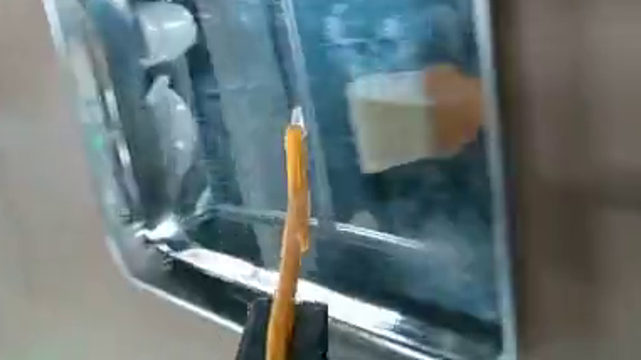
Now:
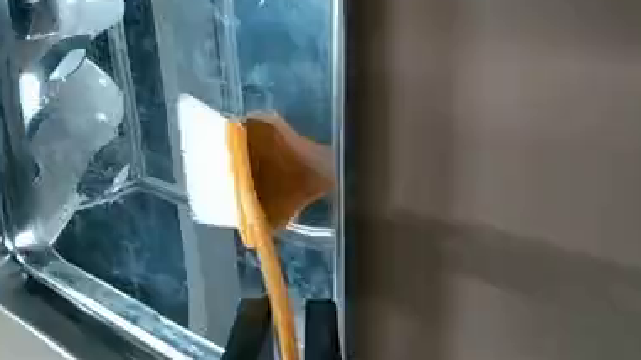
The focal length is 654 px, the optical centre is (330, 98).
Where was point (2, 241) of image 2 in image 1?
[146, 233]
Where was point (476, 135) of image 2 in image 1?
[610, 40]
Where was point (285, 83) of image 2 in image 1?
[418, 31]
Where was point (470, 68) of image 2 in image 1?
out of view
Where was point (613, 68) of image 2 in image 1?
out of view
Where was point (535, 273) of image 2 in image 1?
out of view
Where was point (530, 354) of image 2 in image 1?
out of view
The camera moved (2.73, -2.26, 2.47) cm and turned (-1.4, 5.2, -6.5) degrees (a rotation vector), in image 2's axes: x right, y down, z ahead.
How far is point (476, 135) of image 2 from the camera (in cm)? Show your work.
Match in image 1: (610, 40)
Lens distortion: small
Without the rotation = (610, 40) rotated by (1.4, -5.2, 6.5) degrees = (548, 54)
Disparity in y = 54 - 135 = -81 px
Pixels from centre = 54 - 98 = -44 px
Depth = (focal length * move down - pixels from centre * move ahead) / disparity = (654 * (-2.26) - (-44) * 2.47) / (-81) = (-1478.04 - (-108.68)) / (-81) = -1369.36 / (-81) = 16.9 cm
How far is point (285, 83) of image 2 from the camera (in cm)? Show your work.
Match in image 1: (418, 31)
Lens distortion: small
Without the rotation = (418, 31) rotated by (1.4, -5.2, 6.5) degrees = (366, 22)
Disparity in x = 366 - 285 = 81 px
Pixels from centre = 366 - 330 = 36 px
Depth = (focal length * move right - pixels from centre * move ahead) / disparity = (654 * 2.73 - 36 * 2.47) / 81 = (1785.42 - 88.92) / 81 = 1696.5 / 81 = 20.9 cm
